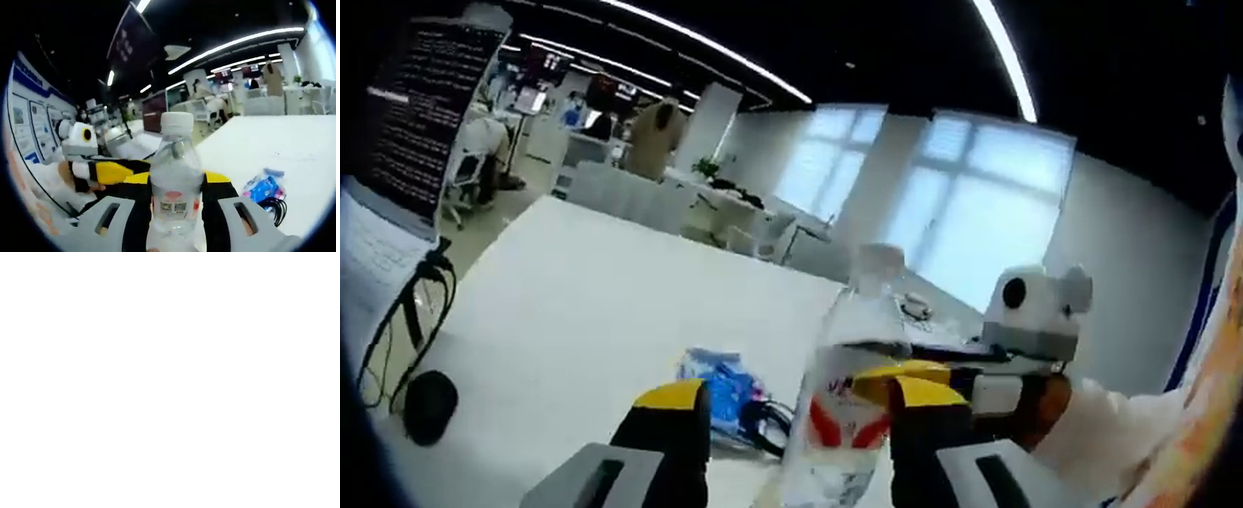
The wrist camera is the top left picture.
[request] What's the distance to the point at 260,71 from the camera position?
Options: 1.23 m | 0.69 m | 2.18 m | 0.39 m
[reply] 2.18 m
[request] Is the point at 202,158 nearer to the camera than the point at 189,185, or the other way round?
Options: the point at 202,158 | the point at 189,185
[reply] the point at 189,185
[request] Which of these two is further from the camera: the point at 202,112, the point at 159,177?
Options: the point at 159,177 | the point at 202,112
[reply] the point at 202,112
[request] How far are the point at 159,177 and the point at 260,71 from each other?
Options: 3.55 m | 0.52 m | 1.87 m | 0.99 m
[reply] 3.55 m
[request] whats closer to the camera the point at 245,43 or the point at 173,47
Options: the point at 173,47 | the point at 245,43
[reply] the point at 173,47
